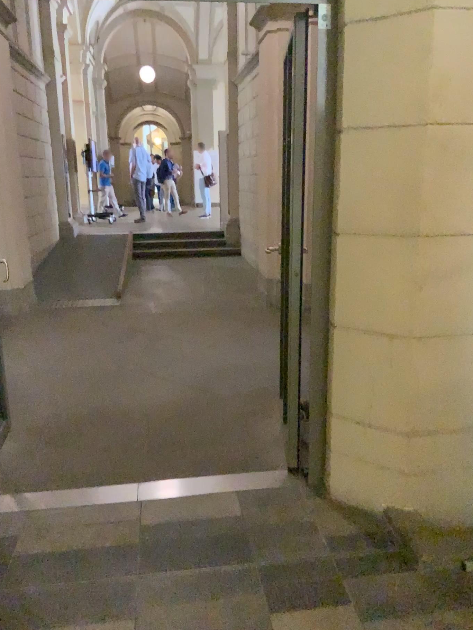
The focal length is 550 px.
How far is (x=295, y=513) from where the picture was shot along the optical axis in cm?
248

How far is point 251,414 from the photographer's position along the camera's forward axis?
3512mm

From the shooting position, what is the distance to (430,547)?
2221 millimetres

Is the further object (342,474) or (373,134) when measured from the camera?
(342,474)

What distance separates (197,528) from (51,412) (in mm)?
1573

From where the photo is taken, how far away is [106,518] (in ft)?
8.03

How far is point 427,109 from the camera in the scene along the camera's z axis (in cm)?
200

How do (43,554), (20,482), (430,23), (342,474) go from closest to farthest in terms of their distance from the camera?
(430,23)
(43,554)
(342,474)
(20,482)

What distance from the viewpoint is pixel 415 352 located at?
2232mm

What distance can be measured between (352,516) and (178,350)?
8.53 ft

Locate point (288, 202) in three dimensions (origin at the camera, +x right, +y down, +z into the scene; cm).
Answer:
(30, -65, 320)

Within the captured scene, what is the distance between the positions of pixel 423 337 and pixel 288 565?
1.04 m

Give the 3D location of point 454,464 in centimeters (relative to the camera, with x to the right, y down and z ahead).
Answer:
(93, 64, 238)

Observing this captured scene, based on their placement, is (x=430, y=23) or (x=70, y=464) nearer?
(x=430, y=23)

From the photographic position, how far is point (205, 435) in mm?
3238

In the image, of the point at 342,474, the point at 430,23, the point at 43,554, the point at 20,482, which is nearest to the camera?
the point at 430,23

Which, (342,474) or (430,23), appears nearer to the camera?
(430,23)

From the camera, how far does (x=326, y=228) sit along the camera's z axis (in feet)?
7.90

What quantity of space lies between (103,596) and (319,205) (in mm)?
1768

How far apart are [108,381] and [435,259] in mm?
2682

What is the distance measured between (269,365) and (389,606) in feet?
8.45

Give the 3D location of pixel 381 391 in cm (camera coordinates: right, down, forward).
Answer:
(61, 32, 233)

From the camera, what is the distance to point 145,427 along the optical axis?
11.0 ft
